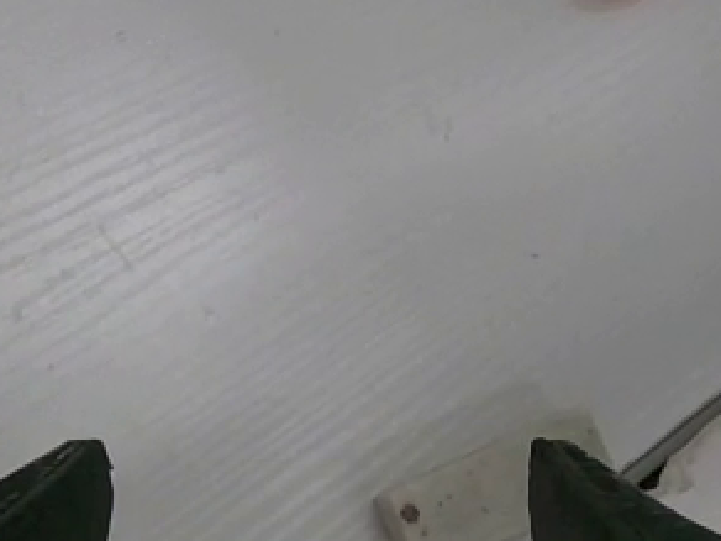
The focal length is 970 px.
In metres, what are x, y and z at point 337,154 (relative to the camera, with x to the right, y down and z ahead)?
(-0.006, -0.028, 0.238)

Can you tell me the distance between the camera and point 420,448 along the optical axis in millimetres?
221

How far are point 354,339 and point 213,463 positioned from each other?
4.4 cm

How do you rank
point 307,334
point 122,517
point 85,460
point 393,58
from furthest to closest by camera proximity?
point 393,58
point 307,334
point 122,517
point 85,460

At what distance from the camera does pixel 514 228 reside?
246 millimetres

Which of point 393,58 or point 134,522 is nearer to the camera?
point 134,522

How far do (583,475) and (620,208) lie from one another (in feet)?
0.48

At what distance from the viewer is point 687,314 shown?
25.4 centimetres

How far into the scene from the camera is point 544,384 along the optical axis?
23.6cm

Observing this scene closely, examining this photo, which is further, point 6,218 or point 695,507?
point 695,507

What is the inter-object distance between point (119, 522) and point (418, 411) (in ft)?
0.24

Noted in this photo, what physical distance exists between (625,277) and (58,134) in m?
0.14

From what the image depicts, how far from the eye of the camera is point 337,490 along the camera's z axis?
8.38 inches

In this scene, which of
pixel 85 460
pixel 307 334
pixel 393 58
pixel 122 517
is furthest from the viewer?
pixel 393 58

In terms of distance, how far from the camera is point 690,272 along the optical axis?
258mm

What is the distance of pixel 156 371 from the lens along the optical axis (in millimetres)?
209

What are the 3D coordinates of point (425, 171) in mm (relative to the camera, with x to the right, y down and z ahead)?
(16, -24, 244)

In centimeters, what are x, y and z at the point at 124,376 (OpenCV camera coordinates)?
(-5.1, 2.3, 20.7)

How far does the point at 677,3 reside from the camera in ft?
0.93

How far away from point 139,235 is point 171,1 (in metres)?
0.06

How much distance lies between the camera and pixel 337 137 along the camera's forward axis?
23.9 centimetres

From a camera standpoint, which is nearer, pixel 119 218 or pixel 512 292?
pixel 119 218
